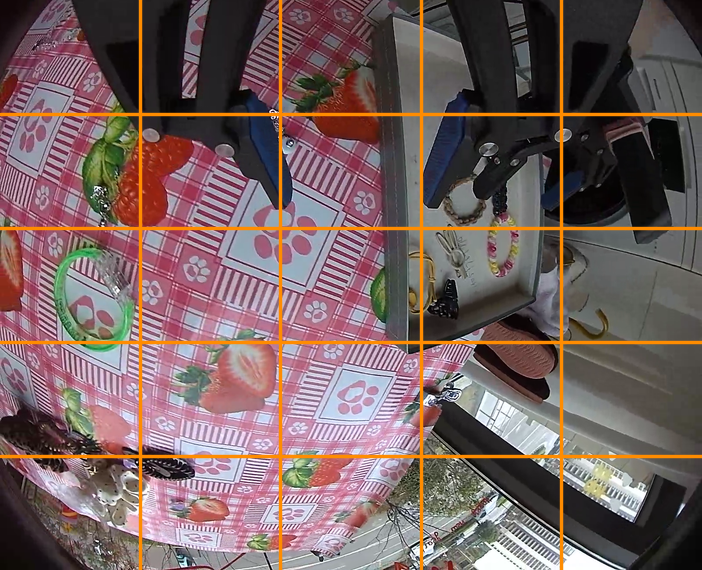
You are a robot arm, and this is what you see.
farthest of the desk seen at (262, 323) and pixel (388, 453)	pixel (388, 453)
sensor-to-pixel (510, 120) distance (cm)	6.0
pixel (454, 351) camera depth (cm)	31.7
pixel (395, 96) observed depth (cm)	16.8
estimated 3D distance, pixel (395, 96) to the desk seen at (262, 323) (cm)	19.9
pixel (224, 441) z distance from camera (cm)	19.9
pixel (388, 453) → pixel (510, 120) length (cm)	39.3
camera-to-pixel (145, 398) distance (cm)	15.8
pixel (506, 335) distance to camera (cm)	50.2
